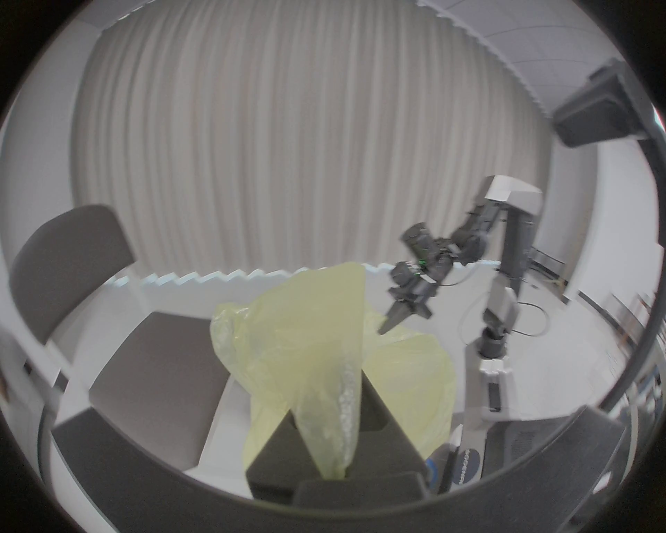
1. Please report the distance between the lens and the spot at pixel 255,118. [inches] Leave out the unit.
35.2
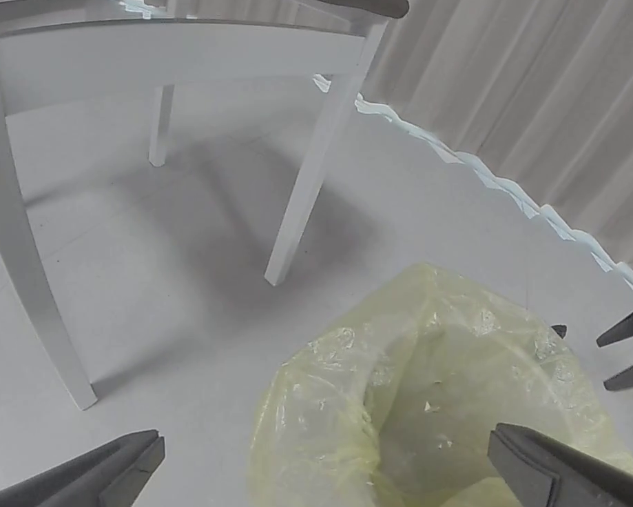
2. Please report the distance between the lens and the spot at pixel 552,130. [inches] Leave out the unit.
42.4
